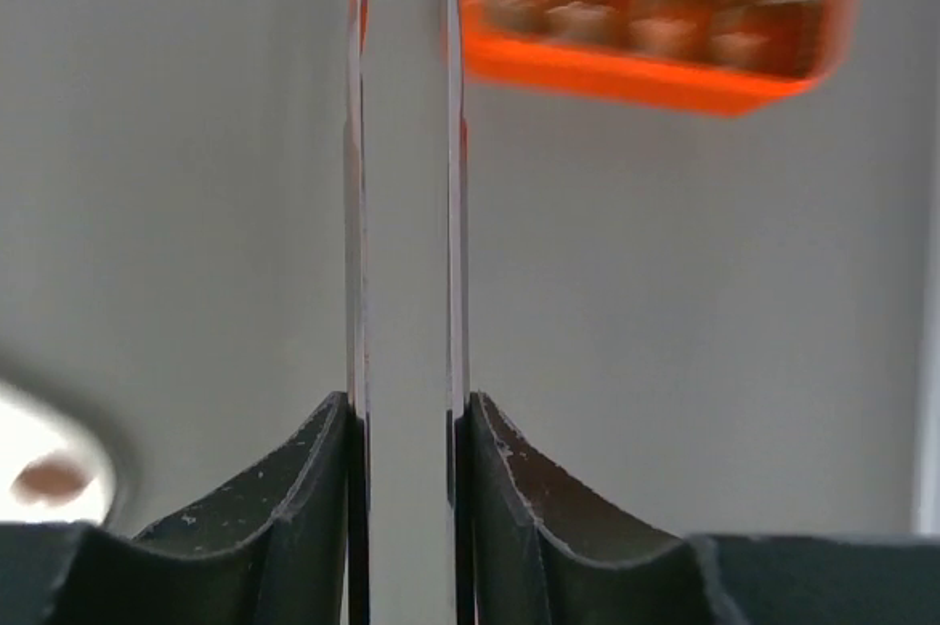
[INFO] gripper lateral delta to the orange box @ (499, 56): right 4 cm
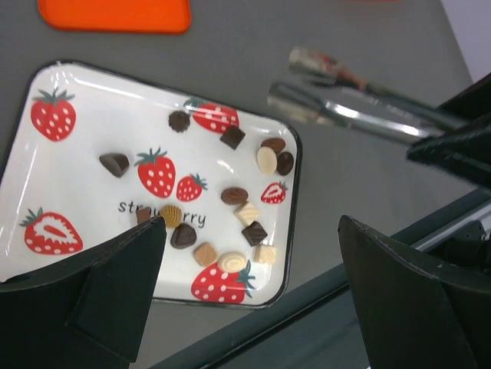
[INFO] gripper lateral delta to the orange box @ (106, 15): left 19 cm
